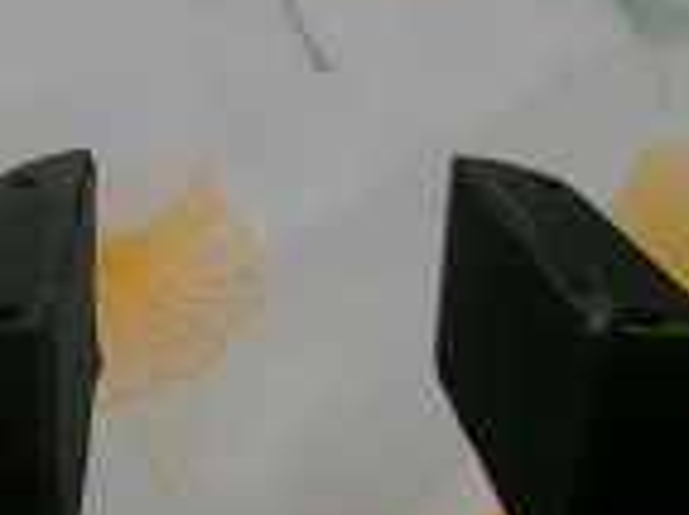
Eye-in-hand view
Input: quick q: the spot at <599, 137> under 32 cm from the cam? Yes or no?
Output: Yes
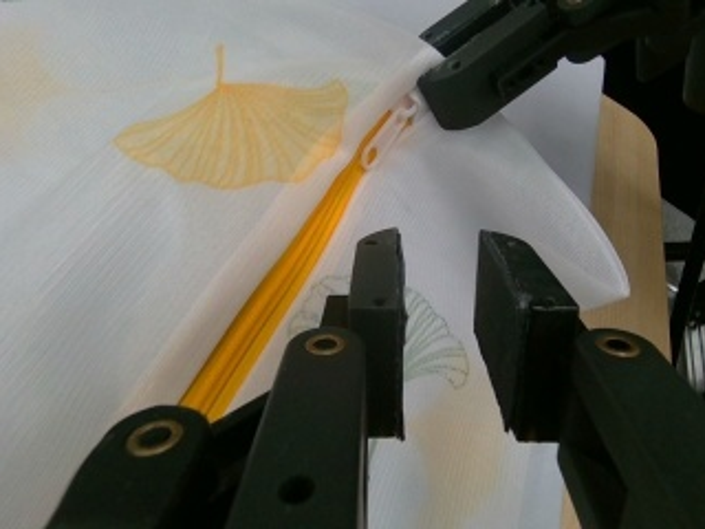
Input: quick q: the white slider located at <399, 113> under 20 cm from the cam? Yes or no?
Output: Yes
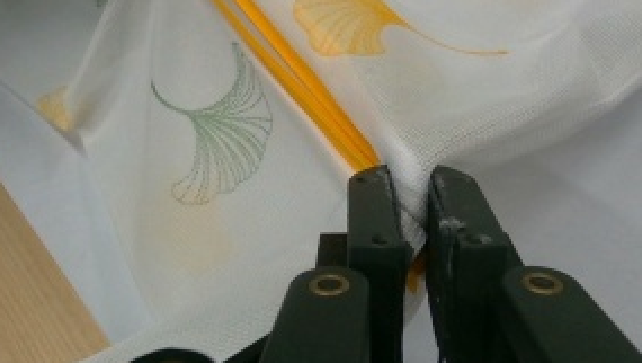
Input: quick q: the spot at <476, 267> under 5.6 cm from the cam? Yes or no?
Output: No
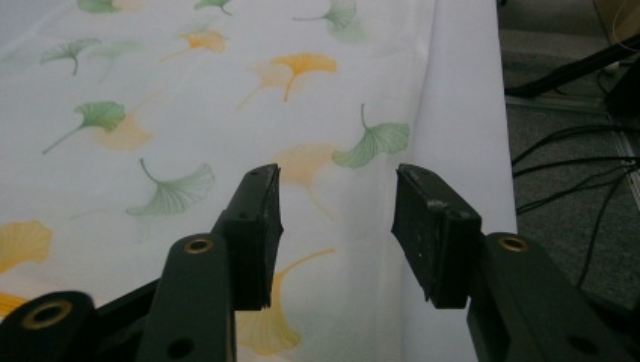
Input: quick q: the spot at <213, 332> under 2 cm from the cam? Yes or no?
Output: No
